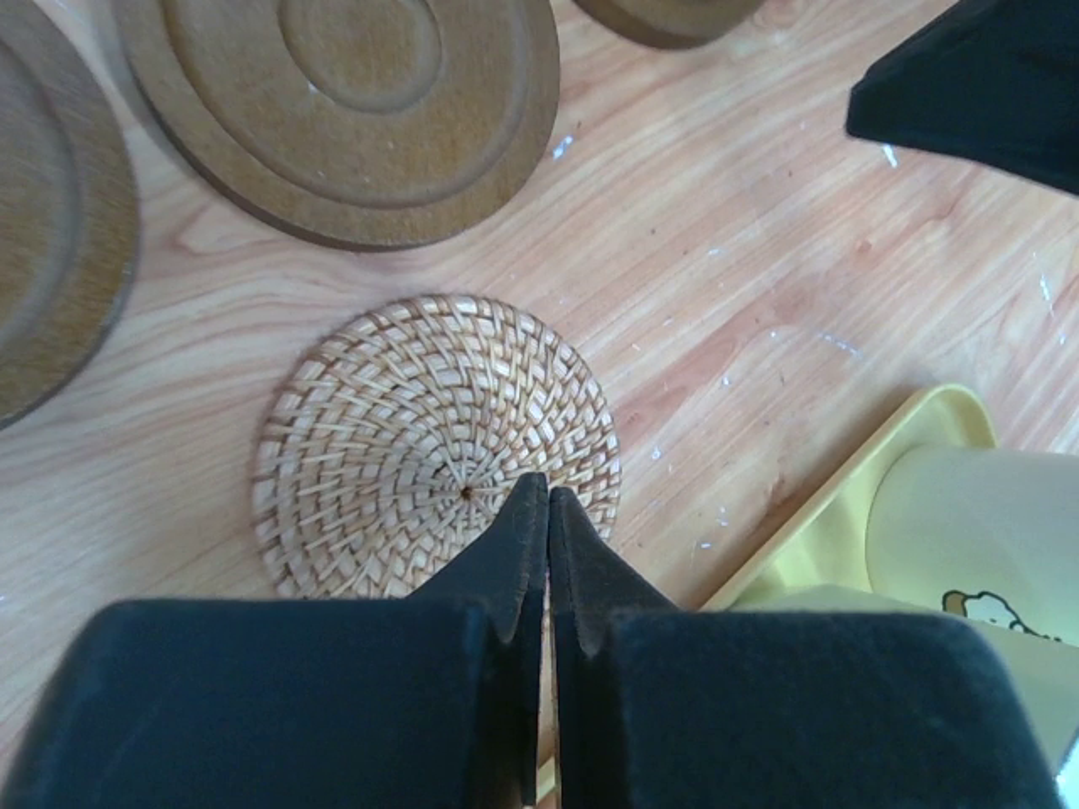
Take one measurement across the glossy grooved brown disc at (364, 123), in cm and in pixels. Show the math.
True span ≈ 9.8 cm
Opposite edges: (164, 123), (552, 123)
Span in pixels = 552 - 164 = 388 px
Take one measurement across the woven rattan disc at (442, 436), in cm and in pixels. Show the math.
True span ≈ 10.3 cm
Opposite edges: (253, 490), (601, 391)
Span in pixels = √((601 - 253)² + (490 - 391)²) = 362 px
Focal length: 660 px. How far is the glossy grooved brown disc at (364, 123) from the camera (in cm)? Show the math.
Distance from the camera = focal length · true span / span in pixels = 660 · 9.8 / 388 = 16.7 cm
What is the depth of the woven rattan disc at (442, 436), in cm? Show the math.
Distance from the camera = focal length · true span / span in pixels = 660 · 10.3 / 362 = 18.8 cm
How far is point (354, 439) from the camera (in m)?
0.17
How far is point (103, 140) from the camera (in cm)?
13.8
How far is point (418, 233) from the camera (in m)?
0.17
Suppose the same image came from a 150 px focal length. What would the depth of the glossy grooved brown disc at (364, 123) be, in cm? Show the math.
Distance from the camera = focal length · true span / span in pixels = 150 · 9.8 / 388 = 3.8 cm
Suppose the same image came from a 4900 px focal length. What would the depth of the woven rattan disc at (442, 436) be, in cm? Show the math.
Distance from the camera = focal length · true span / span in pixels = 4900 · 10.3 / 362 = 139.4 cm
